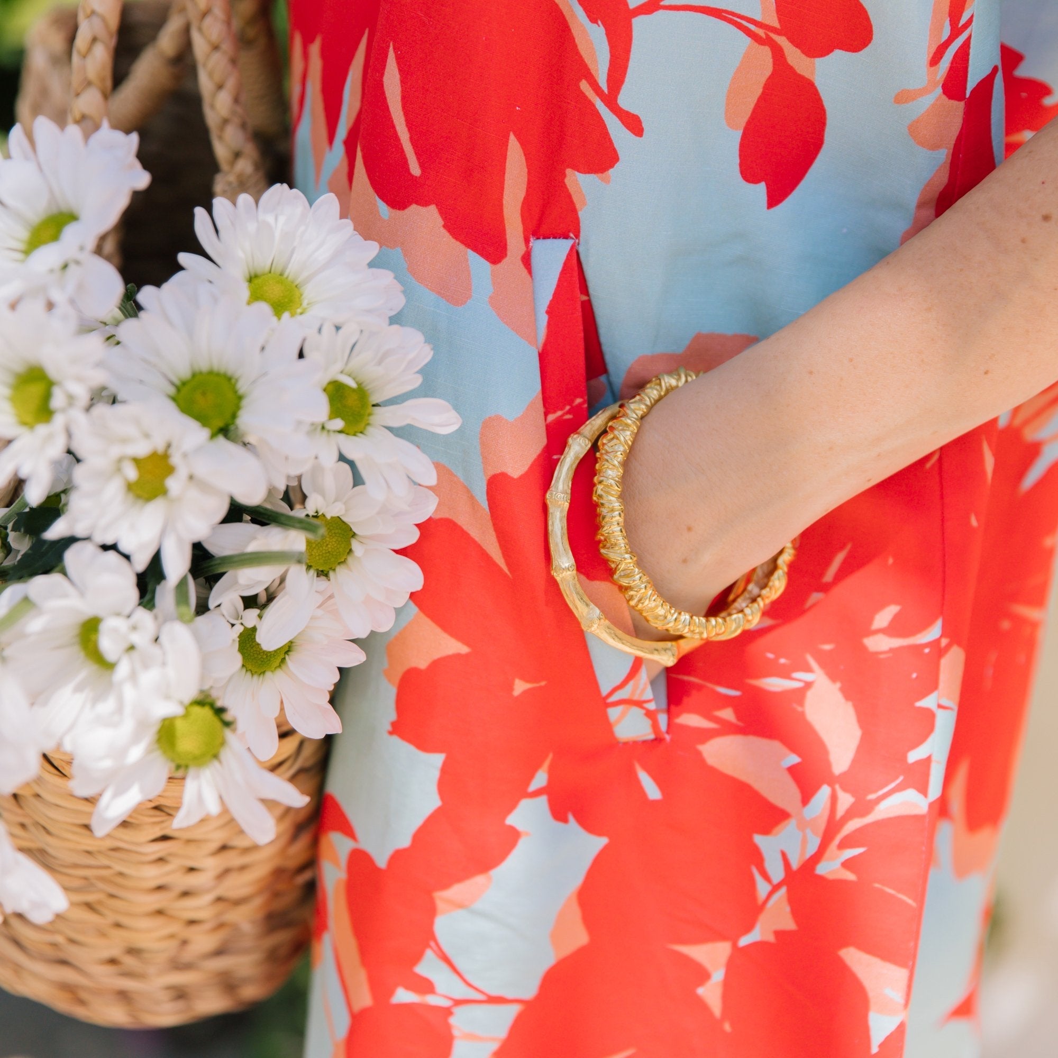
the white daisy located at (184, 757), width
5.3 centimetres
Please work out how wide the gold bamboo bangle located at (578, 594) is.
6.4 centimetres
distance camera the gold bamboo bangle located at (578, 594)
35.5 centimetres
